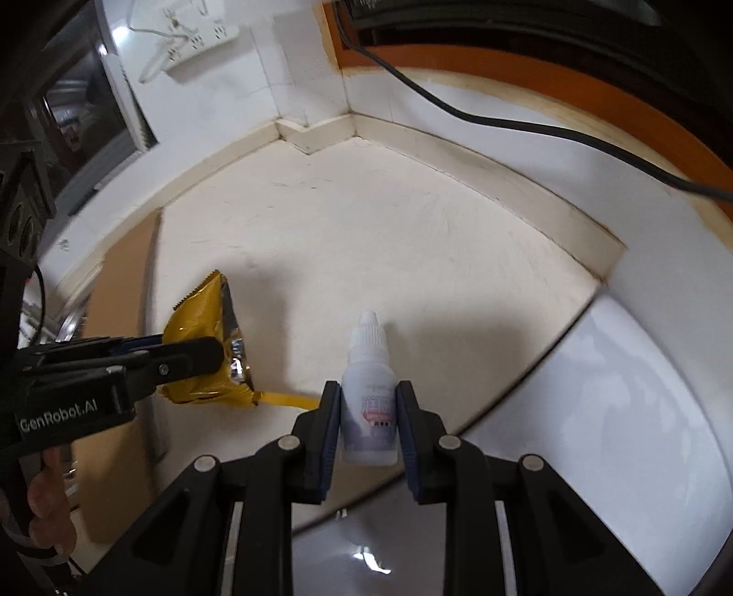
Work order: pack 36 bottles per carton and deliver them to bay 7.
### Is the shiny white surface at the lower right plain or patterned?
Plain

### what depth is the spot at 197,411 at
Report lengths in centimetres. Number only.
17.0

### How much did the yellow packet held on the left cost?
I can't tell the packet's price from the photo.

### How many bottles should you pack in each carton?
I should pack 36 bottles in each carton.

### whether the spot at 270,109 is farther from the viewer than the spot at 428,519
yes

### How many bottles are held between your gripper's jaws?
There is one bottle between my gripper's jaws.

